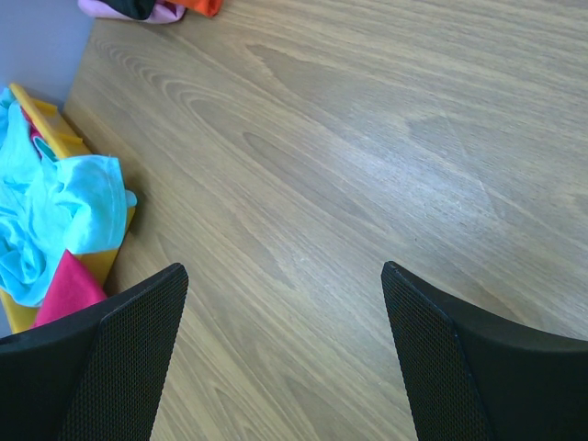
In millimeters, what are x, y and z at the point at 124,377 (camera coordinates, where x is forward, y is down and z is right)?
(97, 42, -47)

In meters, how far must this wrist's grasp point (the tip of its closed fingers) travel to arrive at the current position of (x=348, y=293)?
0.13

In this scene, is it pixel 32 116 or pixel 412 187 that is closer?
pixel 412 187

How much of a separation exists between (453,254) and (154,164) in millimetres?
338

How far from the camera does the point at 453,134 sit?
23.1 centimetres

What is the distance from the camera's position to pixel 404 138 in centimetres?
24.9

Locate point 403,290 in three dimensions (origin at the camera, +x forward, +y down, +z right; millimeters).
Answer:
(122, 23, 36)

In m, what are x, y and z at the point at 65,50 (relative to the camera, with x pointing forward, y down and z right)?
(0.573, -0.277, -0.371)

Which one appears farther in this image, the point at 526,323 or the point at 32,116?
the point at 32,116

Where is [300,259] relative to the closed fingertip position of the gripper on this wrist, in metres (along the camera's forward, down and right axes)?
(0.141, 0.010, 0.010)

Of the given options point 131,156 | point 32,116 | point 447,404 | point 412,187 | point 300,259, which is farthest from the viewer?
point 32,116

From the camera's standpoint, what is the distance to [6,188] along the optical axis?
0.53m

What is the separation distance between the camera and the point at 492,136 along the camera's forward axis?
218 millimetres

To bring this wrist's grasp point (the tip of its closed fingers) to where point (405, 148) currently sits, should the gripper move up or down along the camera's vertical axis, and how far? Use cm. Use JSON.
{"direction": "up", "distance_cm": 7.1}

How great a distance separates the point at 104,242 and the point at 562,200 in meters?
0.40

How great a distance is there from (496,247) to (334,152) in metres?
0.13

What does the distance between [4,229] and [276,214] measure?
0.51 meters

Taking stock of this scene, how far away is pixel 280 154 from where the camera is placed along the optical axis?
311 millimetres

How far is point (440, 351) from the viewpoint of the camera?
0.296 feet

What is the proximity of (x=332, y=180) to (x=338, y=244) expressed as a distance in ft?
0.16

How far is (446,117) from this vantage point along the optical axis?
0.23 m

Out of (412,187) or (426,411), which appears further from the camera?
(412,187)

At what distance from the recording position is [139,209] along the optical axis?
1.408 feet

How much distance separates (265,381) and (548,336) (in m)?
0.26

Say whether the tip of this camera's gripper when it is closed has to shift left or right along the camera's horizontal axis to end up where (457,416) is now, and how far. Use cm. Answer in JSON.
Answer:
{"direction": "right", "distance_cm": 4.3}

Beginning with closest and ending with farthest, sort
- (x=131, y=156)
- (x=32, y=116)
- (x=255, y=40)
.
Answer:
(x=255, y=40)
(x=131, y=156)
(x=32, y=116)

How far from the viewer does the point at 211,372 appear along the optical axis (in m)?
0.34
